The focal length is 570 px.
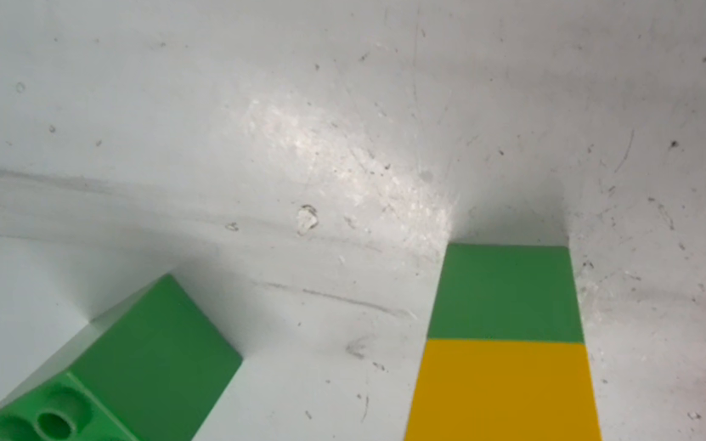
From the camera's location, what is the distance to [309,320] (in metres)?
0.167

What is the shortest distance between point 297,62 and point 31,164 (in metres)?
0.075

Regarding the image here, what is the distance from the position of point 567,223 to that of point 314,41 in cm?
7.2

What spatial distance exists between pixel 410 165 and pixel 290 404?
80mm

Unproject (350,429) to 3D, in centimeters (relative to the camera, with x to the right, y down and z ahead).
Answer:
(0.1, 5.8, 17.9)

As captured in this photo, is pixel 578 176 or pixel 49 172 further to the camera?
pixel 49 172

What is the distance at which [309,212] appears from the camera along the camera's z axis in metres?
0.153

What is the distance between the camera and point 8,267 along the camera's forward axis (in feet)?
0.603

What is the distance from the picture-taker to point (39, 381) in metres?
0.149

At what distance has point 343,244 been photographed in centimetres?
15.4

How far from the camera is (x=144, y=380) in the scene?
0.501 ft

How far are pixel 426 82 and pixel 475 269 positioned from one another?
1.70 inches

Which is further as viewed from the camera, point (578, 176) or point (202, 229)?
point (202, 229)

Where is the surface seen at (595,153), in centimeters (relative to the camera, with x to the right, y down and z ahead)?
(5.8, -1.5, 12.7)

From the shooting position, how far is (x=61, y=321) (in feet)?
0.616

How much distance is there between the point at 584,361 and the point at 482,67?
0.211ft

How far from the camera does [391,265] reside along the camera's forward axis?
15.3cm

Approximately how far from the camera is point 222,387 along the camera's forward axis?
16.9 cm

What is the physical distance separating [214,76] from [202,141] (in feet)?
0.052

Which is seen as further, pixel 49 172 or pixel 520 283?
pixel 49 172

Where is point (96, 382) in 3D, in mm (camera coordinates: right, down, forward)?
(-53, 33, 144)
